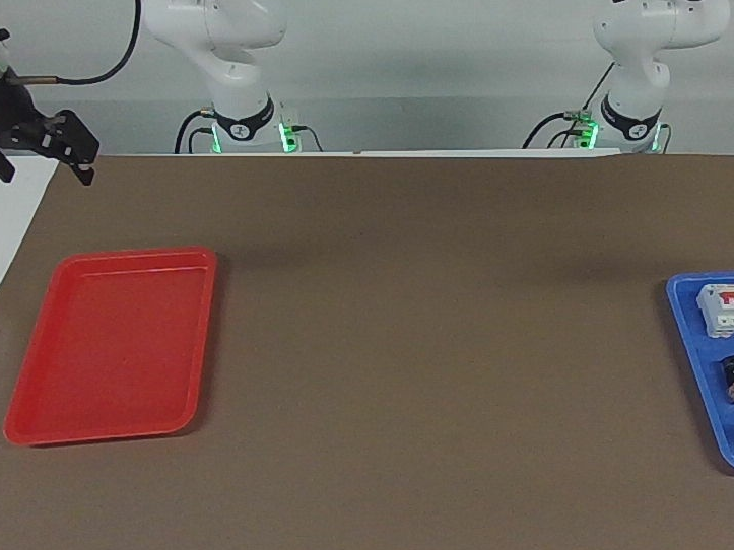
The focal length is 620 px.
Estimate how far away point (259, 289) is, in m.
1.052
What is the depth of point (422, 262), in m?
1.092
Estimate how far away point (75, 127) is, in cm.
65.8
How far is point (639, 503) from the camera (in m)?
0.856
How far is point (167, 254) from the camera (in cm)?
105.8
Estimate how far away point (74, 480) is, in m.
0.858
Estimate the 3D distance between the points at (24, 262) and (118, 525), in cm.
51.9
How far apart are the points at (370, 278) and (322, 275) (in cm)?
8.2
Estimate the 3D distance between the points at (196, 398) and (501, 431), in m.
0.450
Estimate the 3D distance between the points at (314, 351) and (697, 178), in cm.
80.0
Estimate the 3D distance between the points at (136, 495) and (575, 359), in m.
0.662
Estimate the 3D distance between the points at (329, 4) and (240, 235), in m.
0.832
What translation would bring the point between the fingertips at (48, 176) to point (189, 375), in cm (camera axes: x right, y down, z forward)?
8.1, 26.8, 20.8
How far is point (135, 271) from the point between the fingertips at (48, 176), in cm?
35.1
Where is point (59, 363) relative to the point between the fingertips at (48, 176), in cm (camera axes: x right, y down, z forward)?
-12.6, 25.2, 22.6
